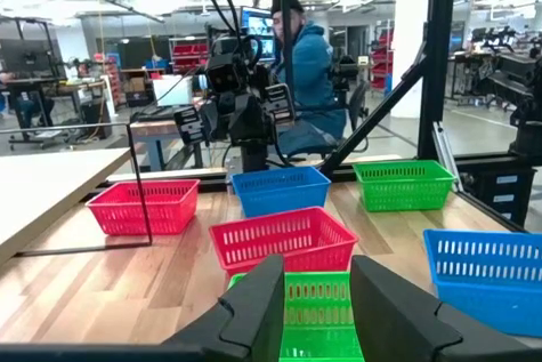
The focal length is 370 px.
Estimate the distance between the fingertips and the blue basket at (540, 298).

About 29.6 cm from the blue basket at (540, 298).

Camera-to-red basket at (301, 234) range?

Looks like 50.0 cm.

